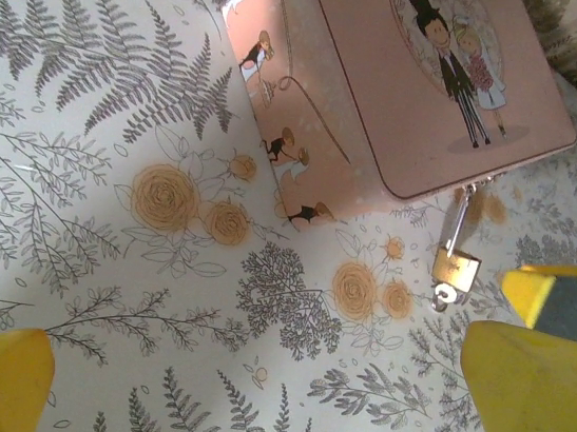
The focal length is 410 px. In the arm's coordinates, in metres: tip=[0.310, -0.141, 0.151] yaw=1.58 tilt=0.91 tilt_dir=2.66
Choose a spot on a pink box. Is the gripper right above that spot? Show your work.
Pink box: pixel (361, 59)
Where the gripper would land: (115, 340)
Error right in the image ≈ 0.094 m
Error up in the image ≈ 0.141 m
Image right, in the arm's axes = (cos(yaw), sin(yaw)) = (cos(1.58), sin(1.58)) = (-0.009, 1.000)
Image up, in the arm's axes = (-sin(yaw), cos(yaw)) = (-1.000, -0.009)
Move = error right × image right + error up × image up = 0.094 × (-0.009, 1.000) + 0.141 × (-1.000, -0.009) = (-0.142, 0.093) m
Target = tip + move = (0.310, -0.141) + (-0.142, 0.093) = (0.168, -0.048) m
Distance to move = √((-0.142)² + 0.093²) = 0.170 m
Lined up (within 0.02 m)? 0.170 ≥ 0.02, so no
